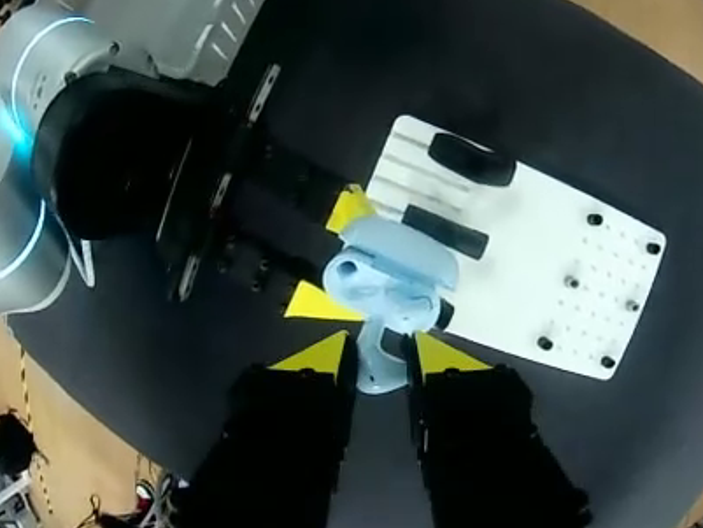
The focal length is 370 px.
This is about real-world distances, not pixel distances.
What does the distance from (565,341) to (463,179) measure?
179 millimetres

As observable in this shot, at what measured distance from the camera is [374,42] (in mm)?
289

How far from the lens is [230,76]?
0.308 meters

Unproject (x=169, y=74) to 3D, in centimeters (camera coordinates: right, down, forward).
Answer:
(-15.1, -14.2, 24.2)

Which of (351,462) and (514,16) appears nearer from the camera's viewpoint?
(514,16)

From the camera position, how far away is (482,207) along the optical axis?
291 mm

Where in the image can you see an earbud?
[379,369]

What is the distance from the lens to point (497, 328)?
0.999 ft

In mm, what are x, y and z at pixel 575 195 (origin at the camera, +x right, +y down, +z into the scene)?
(197, -55, 280)

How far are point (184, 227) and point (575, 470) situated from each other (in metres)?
0.452

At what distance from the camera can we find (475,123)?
0.289 metres

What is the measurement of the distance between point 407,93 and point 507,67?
0.320 ft

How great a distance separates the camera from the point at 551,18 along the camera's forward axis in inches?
10.35

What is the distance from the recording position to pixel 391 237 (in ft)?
0.448

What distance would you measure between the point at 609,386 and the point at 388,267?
32.7 cm

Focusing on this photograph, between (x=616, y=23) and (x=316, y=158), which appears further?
(x=616, y=23)

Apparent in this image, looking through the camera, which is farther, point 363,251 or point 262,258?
point 262,258

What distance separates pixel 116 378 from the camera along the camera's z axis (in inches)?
14.60
